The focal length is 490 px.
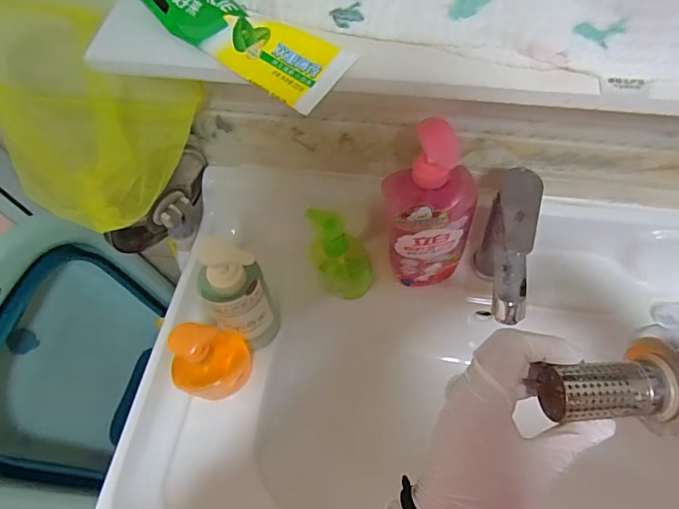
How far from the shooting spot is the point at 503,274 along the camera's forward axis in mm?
517

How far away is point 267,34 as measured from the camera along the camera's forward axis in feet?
1.167

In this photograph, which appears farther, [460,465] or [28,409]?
[28,409]

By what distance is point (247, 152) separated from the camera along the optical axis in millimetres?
657

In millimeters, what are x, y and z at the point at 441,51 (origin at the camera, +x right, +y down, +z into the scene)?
(73, -144, 343)

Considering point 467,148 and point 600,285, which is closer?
point 467,148

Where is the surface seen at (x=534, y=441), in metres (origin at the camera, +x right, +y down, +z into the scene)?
(0.110, 0.106, 0.274)

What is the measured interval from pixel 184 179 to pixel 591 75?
19.83 inches

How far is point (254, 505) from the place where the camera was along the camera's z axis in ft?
1.825

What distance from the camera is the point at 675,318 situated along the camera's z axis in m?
0.310

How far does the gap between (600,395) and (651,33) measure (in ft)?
0.750

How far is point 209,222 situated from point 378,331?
0.282 meters

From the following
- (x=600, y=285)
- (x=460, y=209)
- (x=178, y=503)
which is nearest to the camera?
(x=460, y=209)

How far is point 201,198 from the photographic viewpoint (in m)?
0.692

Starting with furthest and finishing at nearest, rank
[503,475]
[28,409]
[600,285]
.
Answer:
1. [28,409]
2. [600,285]
3. [503,475]

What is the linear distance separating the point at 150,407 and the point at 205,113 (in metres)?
0.362

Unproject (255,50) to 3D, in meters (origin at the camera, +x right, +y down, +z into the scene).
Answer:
(-0.061, -0.148, 0.356)

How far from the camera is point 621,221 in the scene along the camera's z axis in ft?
1.969

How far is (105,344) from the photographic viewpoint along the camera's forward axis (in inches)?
40.12

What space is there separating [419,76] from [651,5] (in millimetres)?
148

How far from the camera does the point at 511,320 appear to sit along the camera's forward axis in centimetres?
50.5

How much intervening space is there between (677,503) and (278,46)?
25.62 inches

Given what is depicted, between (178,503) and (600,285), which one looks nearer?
(178,503)
